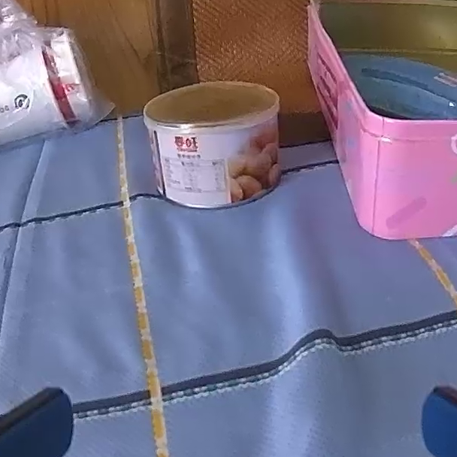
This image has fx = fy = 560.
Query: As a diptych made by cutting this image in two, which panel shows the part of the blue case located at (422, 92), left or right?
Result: right
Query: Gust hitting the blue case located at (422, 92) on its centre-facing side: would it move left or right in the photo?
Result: right
